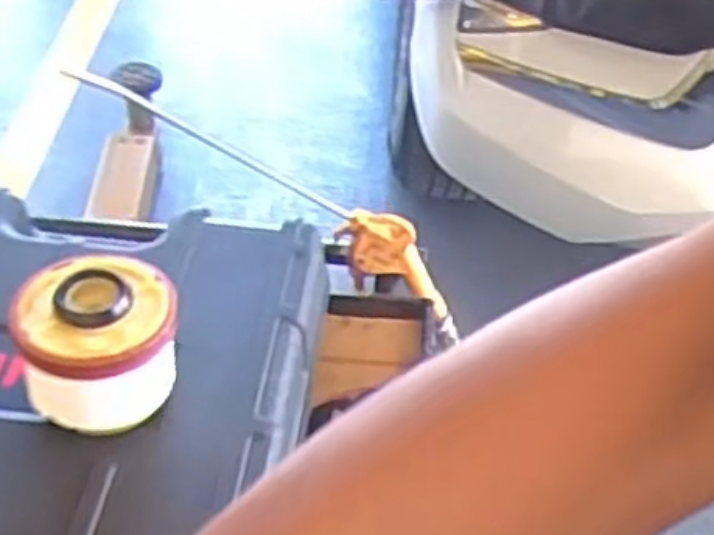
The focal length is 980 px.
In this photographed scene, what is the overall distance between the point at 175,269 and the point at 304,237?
9.0cm

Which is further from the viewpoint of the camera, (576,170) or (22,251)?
(576,170)

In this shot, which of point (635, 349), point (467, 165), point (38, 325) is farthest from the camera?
point (467, 165)

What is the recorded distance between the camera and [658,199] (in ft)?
5.481

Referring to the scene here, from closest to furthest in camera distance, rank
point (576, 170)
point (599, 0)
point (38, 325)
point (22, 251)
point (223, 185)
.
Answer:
point (38, 325) → point (22, 251) → point (599, 0) → point (576, 170) → point (223, 185)

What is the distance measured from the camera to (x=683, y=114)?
4.389 ft

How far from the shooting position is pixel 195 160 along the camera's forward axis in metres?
2.199

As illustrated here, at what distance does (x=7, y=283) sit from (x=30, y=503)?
0.165 m

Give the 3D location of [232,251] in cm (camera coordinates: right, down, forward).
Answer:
(-8.0, -1.1, 63.7)

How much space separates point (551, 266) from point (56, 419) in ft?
5.714

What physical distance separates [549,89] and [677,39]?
0.230m

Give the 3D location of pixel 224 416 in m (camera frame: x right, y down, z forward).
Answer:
(-0.072, 0.081, 0.539)

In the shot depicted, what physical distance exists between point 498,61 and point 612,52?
21.0cm

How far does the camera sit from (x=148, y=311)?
0.514m

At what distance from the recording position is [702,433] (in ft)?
0.906

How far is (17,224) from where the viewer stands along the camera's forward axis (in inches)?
26.17

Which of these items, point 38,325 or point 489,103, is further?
point 489,103

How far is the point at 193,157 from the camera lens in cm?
220.4

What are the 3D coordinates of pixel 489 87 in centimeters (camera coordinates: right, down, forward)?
(20.3, -27.6, 149.9)

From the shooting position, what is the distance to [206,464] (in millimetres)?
519

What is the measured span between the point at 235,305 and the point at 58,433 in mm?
129

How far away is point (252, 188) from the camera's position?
2187 millimetres

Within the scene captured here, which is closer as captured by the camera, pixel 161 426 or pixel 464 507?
pixel 464 507
